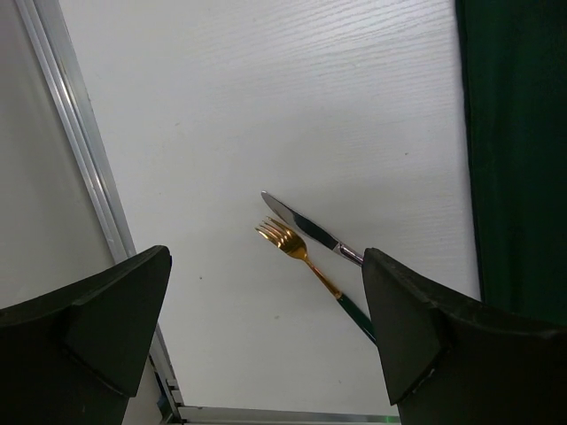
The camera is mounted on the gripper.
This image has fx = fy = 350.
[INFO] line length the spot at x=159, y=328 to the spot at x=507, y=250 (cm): 40
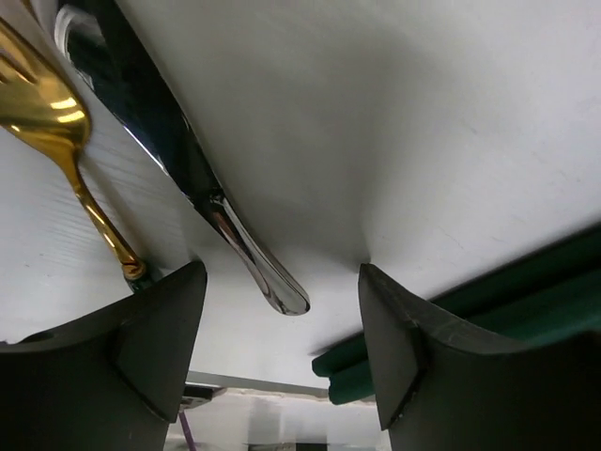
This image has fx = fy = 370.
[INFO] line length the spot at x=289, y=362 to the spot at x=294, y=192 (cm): 19
